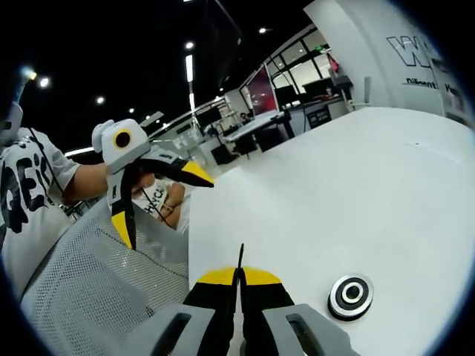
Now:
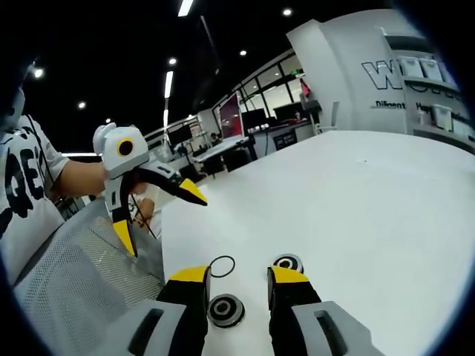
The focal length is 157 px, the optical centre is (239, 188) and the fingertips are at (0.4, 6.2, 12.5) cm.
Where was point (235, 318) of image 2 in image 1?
out of view
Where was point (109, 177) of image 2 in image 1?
[110, 172]
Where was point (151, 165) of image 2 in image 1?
[153, 154]
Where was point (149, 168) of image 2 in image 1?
[151, 157]
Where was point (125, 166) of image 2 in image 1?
[125, 159]
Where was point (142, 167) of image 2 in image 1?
[144, 158]
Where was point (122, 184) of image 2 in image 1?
[123, 177]
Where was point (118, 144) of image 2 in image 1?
[114, 137]
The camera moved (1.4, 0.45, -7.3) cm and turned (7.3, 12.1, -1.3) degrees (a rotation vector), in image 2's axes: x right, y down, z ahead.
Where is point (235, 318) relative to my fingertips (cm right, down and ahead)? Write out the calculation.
In image 1: out of view, so can't triangulate
Depth by eye ≈ 12.1 cm
Right of the camera ≈ -0.3 cm
Down from the camera ≈ 13.4 cm
Offset = (right, down, depth) − fingertips = (-0.3, 13.4, 12.1) − (0.4, 6.2, 12.5) = (-0.7, 7.2, -0.4) cm
Is that point where the fingertips would close? no
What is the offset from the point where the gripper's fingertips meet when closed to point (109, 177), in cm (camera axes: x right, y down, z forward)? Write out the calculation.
In image 1: (110, 172)
Lens distortion: large, but it mostly cancels out here
Without the rotation = (110, 172) rotated by (-7.3, -12.1, 1.3) degrees = (43, 187)
Disparity in x = 43 − 109 = -66 px
Pixels from centre = 43 − 239 = -196 px
Depth = (focal length × move right − pixels from centre × move ahead) ÷ disparity = (157 × 1.4 − (-196) × (-7.3)) ÷ (-66) = (219.8 − 1430.8) ÷ (-66) = -1211 ÷ (-66) = 18.3 cm
Right of the camera ≈ -20.3 cm
Down from the camera ≈ -1.8 cm
Offset = (right, down, depth) − fingertips = (-20.3, -1.8, 18.3) − (0.4, 6.2, 12.5) = (-20.7, -8.0, 5.8) cm
Is that point where the fingertips would close? no
